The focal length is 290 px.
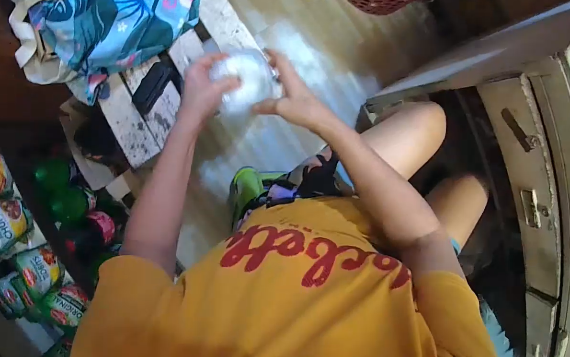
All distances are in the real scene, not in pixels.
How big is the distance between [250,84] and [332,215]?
23.4cm

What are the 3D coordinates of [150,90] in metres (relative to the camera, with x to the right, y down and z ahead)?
(-0.283, -0.184, 0.555)

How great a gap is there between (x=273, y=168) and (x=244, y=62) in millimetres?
544

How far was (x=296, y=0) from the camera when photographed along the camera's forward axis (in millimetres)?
872

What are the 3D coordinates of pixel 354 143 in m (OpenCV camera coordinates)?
(0.090, -0.044, 0.372)

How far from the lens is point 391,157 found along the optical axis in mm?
504

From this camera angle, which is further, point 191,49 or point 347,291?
point 191,49

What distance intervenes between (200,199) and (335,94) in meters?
0.566

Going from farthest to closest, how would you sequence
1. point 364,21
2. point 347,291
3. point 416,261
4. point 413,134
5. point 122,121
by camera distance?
point 364,21 → point 122,121 → point 413,134 → point 416,261 → point 347,291

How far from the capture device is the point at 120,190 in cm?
68.4

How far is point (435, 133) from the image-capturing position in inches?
19.24

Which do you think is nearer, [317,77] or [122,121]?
[122,121]

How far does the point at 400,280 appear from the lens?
0.795ft

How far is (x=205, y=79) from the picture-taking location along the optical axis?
39.5cm

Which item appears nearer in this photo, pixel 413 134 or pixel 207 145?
pixel 413 134

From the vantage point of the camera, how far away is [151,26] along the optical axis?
0.480 meters

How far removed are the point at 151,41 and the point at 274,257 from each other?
0.495m

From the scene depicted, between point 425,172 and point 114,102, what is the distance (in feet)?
3.329

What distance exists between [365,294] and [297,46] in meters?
0.848

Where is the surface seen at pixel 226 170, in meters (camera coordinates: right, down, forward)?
(-0.189, -0.026, 0.936)

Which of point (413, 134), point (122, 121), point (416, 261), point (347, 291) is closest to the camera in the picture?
point (347, 291)

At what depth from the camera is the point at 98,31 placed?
38.5 cm

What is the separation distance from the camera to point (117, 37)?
1.411ft
